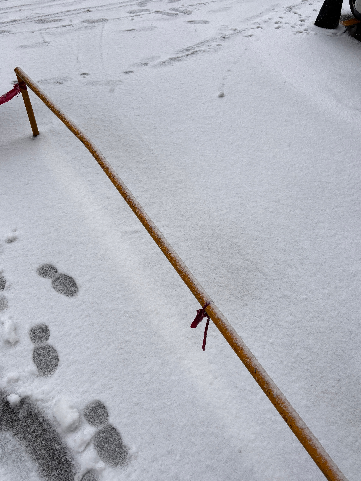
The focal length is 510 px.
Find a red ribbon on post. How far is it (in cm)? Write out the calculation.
Pixel: (199, 320)
Edge pixels: (203, 350), (205, 302)
Size in the image = √((205 − 203)² + (350 − 302)²) = 48 px
True size ≈ 16.0 cm
Depth = focal length × true size / size in the image = 510 × 16.0 / 48 = 170.0 cm
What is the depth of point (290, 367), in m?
2.052
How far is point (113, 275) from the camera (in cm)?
232.3
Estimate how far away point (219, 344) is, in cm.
210.2
